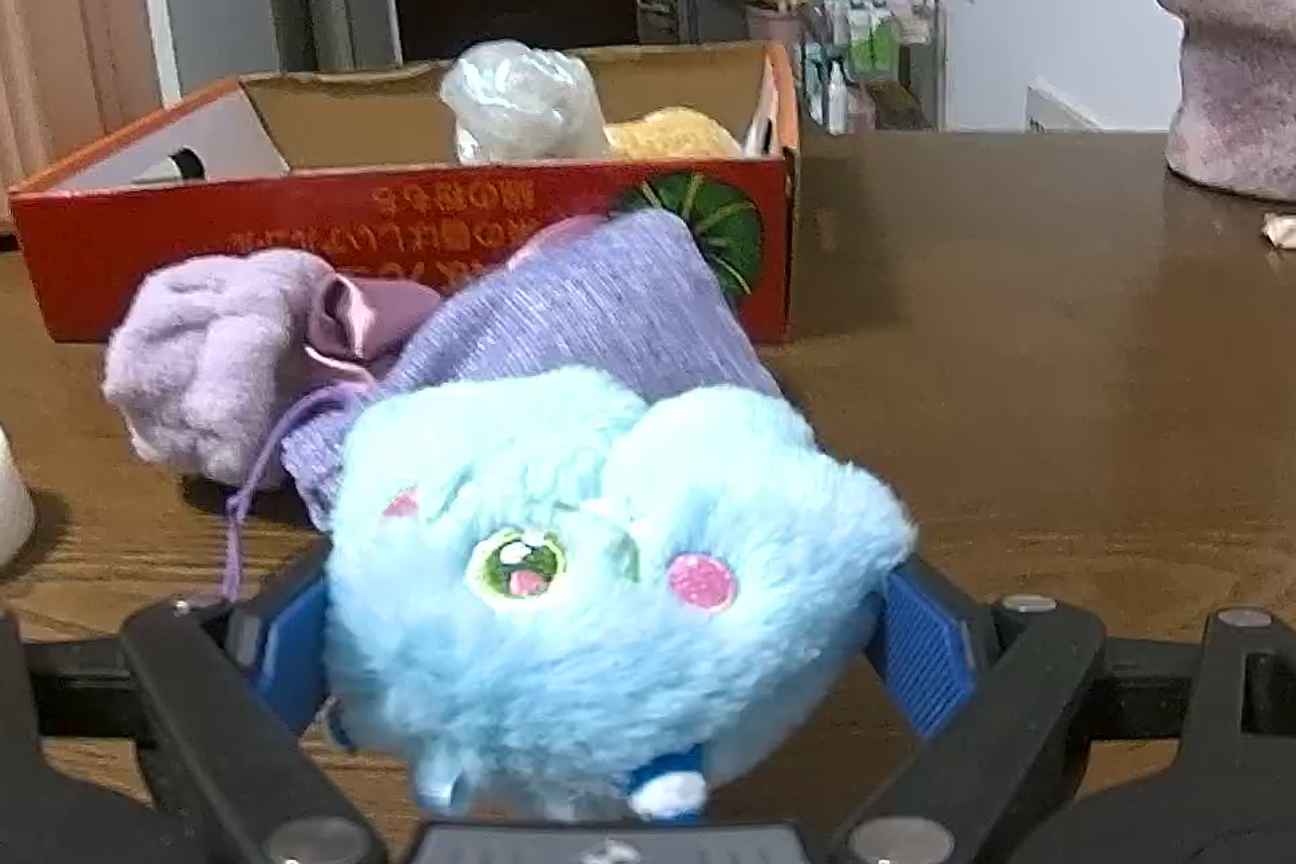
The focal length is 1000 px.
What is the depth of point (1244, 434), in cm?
27.2
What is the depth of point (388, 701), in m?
0.11
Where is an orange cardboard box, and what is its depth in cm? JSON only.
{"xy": [399, 213], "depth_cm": 34.5}
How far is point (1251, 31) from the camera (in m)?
0.43
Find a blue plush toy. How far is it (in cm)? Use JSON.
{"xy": [593, 599], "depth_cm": 11.0}
